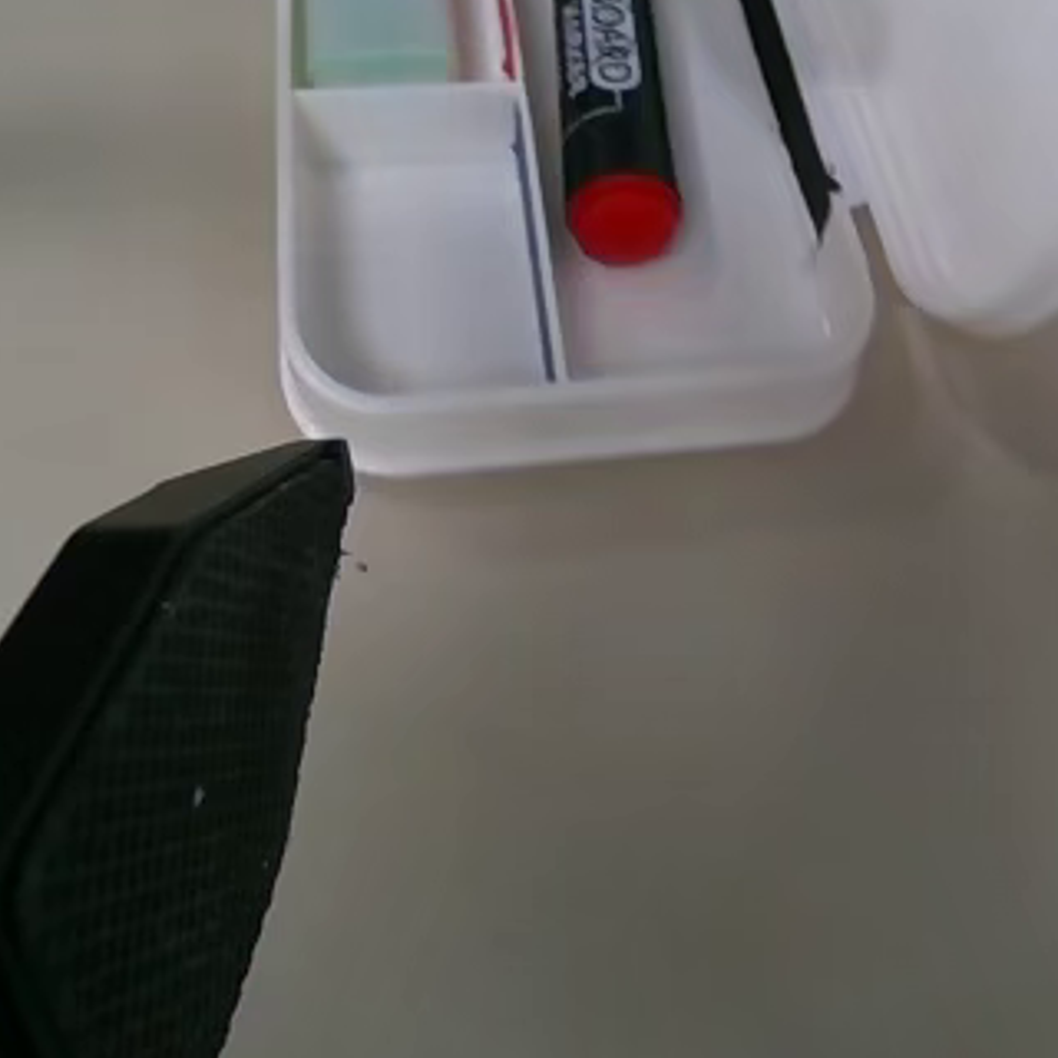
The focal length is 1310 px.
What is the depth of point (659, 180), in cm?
20.5
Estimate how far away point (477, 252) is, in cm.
21.3
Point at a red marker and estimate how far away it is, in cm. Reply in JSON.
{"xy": [619, 160], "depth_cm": 20.5}
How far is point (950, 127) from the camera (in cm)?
20.5
